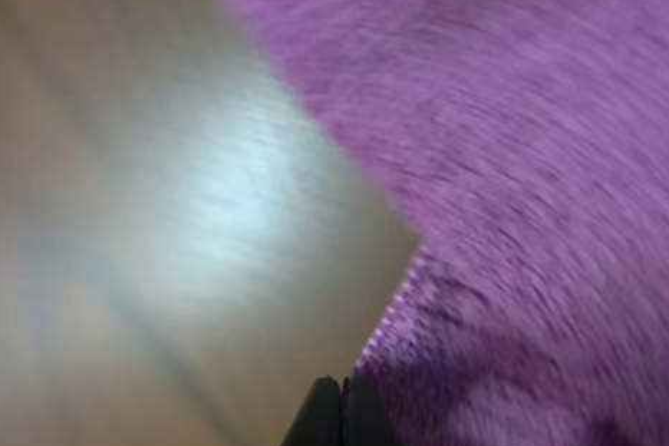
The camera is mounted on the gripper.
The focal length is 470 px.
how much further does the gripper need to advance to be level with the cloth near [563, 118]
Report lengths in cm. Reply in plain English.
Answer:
1.9cm forward.
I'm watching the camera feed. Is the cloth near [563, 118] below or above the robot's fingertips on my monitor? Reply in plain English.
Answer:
In the image, the cloth near [563, 118] is above the robot's fingertips.
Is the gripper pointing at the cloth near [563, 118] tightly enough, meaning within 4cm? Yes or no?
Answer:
No
